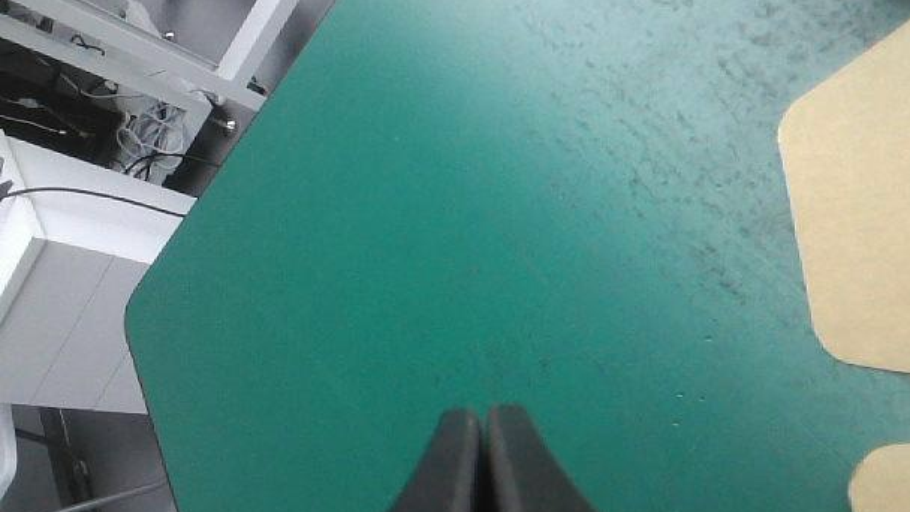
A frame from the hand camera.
| the teal-green cover at 451,171 sideways distance from gripper | 12 millimeters to the left |
| end effector approach offset of the teal-green cover at 451,171 | 366 millimeters |
